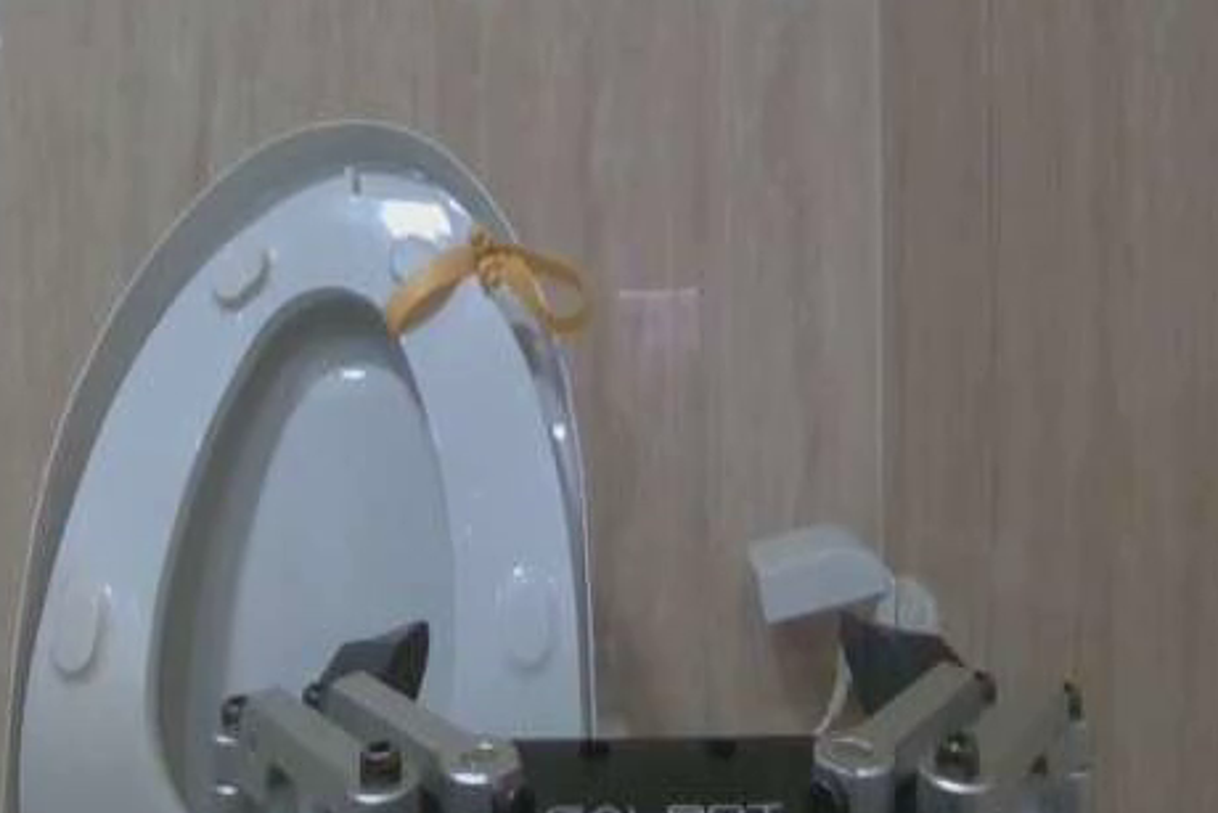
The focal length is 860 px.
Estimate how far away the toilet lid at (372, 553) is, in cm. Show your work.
Actual size ≈ 38.8 cm
Opposite edges: (30, 553), (583, 553)
Apparent size = 583 - 30 = 553 px
Depth = focal length · actual size / apparent size = 860 · 38.8 / 553 = 60.3 cm
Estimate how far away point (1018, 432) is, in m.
0.596
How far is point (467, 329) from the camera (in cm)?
61.2
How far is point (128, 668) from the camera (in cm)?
56.0
